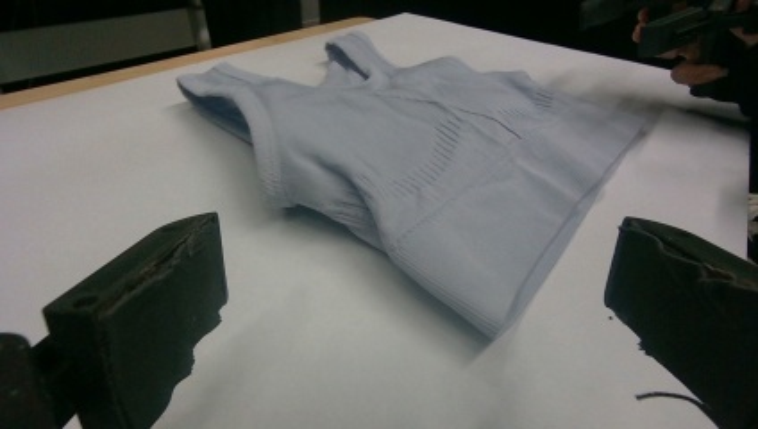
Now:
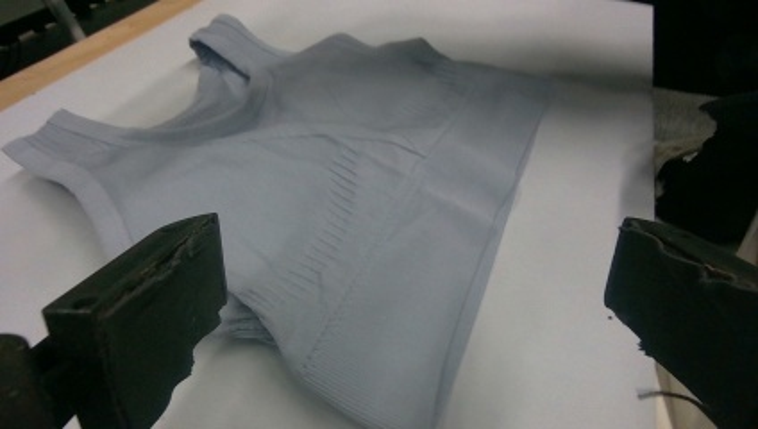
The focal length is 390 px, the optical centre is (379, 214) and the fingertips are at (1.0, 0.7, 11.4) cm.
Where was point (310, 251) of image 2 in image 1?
[412, 174]
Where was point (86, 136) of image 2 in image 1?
[239, 79]
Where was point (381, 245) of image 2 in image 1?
[474, 187]
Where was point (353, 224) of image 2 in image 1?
[451, 167]
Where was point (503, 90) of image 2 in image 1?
[596, 117]
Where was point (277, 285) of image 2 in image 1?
[383, 185]
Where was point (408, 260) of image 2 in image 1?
[496, 206]
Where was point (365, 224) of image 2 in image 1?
[462, 169]
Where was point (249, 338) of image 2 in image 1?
[347, 226]
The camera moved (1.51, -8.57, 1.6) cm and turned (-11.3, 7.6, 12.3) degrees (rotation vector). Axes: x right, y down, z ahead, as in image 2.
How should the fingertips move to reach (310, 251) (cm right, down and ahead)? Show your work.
Match in image 1: (412, 174)
Lens distortion: small
Without the rotation = (412, 174) rotated by (11.3, -7.6, -12.3) degrees = (343, 93)
Disparity in y = 93 - 251 = -158 px
Pixels from centre = 93 - 214 = -121 px
Depth = (focal length * move down - pixels from centre * move ahead) / disparity = (390 * (-8.57) - (-121) * 1.6) / (-158) = (-3342.3 - (-193.6)) / (-158) = -3148.7 / (-158) = 19.9 cm
Right of the camera = (x - centre x) * depth / focal length = (310 - 379) * 19.9 / 390 = -3.5 cm
Down from the camera = (y - centre y) * depth / focal length = (251 - 214) * 19.9 / 390 = 1.9 cm
From the fingertips = (right, down, depth) - fingertips = (-3.5, 1.9, 19.9) - (1.0, 0.7, 11.4) = (-4.5, 1.2, 8.5) cm
Between the fingers? no
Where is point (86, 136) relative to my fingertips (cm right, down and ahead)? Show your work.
Match in image 1: (239, 79)
Lens distortion: small
Without the rotation = (239, 79) rotated by (11.3, -7.6, -12.3) degrees = (122, 19)
Disparity in y = 19 - 136 = -117 px
Pixels from centre = 19 - 214 = -195 px
Depth = (focal length * move down - pixels from centre * move ahead) / disparity = (390 * (-8.57) - (-195) * 1.6) / (-117) = (-3342.3 - (-312)) / (-117) = -3030.3 / (-117) = 25.9 cm
Right of the camera ≈ -19.7 cm
Down from the camera ≈ -5.3 cm
From the fingertips = (right, down, depth) - fingertips = (-19.7, -5.3, 25.9) - (1.0, 0.7, 11.4) = (-20.7, -6.0, 14.5) cm
Between the fingers? no
